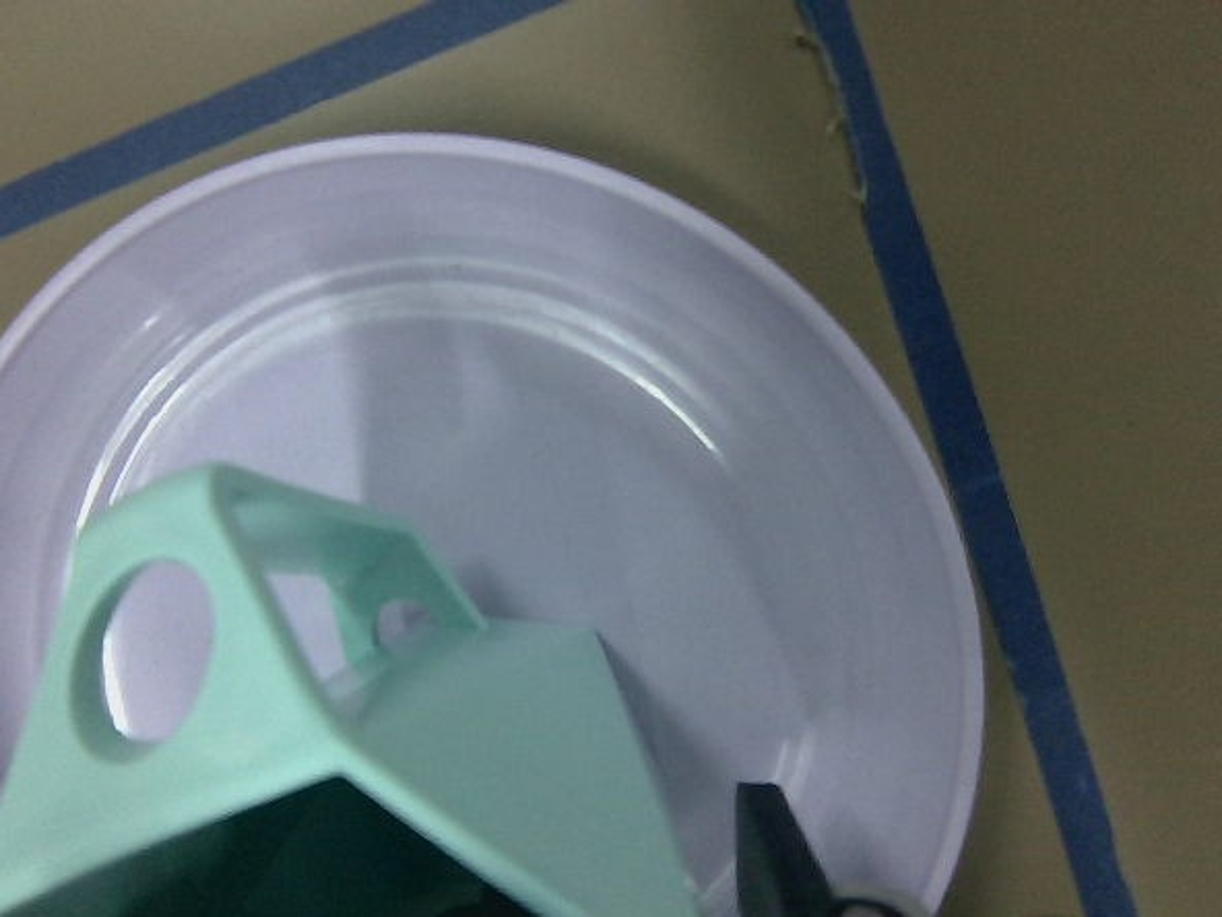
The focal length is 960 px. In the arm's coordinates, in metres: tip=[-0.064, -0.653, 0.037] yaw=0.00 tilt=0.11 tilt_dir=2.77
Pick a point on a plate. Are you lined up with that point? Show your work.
Plate: at (494, 341)
Spot straight below the gripper: (647, 766)
Gap right in the image: about -0.027 m
Gap up in the image: about 0.086 m
Image right, in the arm's axes = (cos(yaw), sin(yaw)) = (cos(0.00), sin(0.00)) = (1.000, 0.000)
Image up, in the arm's axes = (-sin(yaw), cos(yaw)) = (0.000, 1.000)
Move = gap right * image right + gap up * image up = -0.027 * (1.000, 0.000) + 0.086 * (0.000, 1.000) = (-0.027, 0.086) m
Goal = tip + move = (-0.064, -0.653) + (-0.027, 0.086) = (-0.091, -0.567) m
Length of the move = sqrt((-0.027)^2 + 0.086^2) = 0.090 m
Lined up (within 0.02 m)? 0.090 >= 0.02, so no
